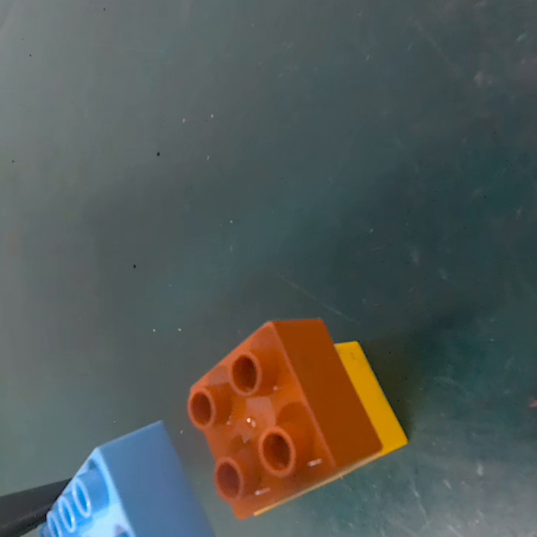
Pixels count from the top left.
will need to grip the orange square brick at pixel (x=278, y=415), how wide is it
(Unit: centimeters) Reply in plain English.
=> Close to 3.5 cm.
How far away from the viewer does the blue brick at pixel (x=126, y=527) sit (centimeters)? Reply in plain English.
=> The depth is 11.8 cm.
